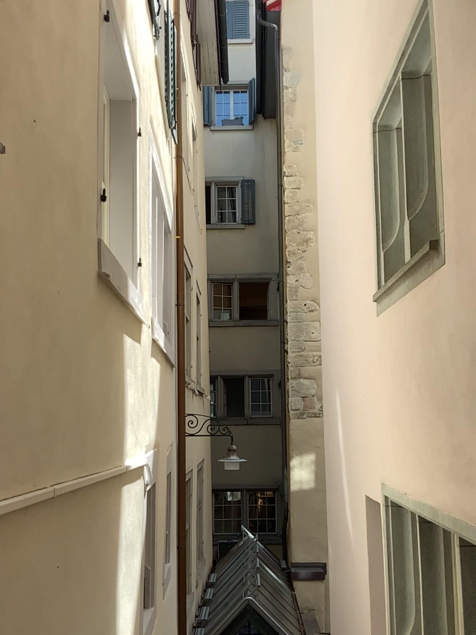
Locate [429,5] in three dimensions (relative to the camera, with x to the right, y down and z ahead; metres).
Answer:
(0.93, -1.51, 3.27)

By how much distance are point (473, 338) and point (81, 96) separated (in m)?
1.87

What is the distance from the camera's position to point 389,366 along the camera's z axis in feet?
14.3

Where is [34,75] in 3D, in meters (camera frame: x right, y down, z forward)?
(-0.65, -0.78, 2.17)

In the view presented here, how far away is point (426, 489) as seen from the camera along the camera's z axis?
3.43 m

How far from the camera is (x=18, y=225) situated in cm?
199

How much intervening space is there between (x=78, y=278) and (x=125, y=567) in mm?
1673

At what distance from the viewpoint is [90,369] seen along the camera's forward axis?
2.91 m

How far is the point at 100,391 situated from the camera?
309cm

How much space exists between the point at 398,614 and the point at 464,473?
2204mm

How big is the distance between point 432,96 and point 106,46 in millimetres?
2168

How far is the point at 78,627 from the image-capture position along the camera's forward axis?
8.47 feet

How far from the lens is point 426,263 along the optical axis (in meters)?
3.44

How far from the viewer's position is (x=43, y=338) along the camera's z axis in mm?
2199

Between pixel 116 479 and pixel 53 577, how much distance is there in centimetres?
111

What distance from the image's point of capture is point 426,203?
363 centimetres

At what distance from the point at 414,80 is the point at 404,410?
1908 millimetres

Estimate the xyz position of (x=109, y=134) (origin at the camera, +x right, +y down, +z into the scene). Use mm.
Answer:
(-842, -1202, 4439)
